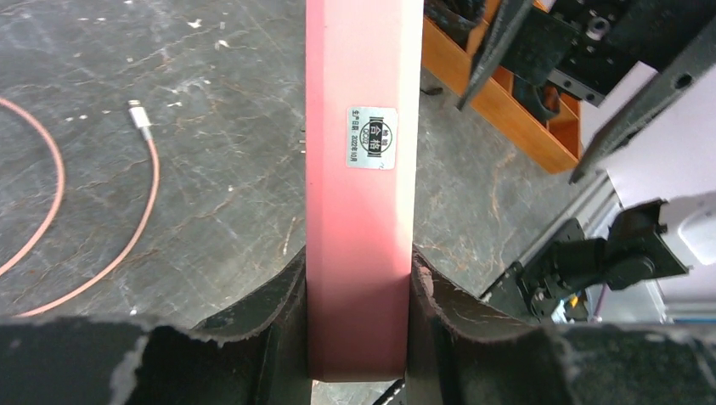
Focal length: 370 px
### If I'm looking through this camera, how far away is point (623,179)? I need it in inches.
I'd estimate 27.1 in.

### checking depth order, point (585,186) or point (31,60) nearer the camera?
It looks like point (31,60) is nearer.

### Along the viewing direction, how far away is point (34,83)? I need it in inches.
Maybe 9.1 in.

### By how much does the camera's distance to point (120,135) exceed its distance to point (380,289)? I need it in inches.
It's 5.8 in farther away.

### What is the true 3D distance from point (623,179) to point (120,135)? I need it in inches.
Just about 31.5 in.

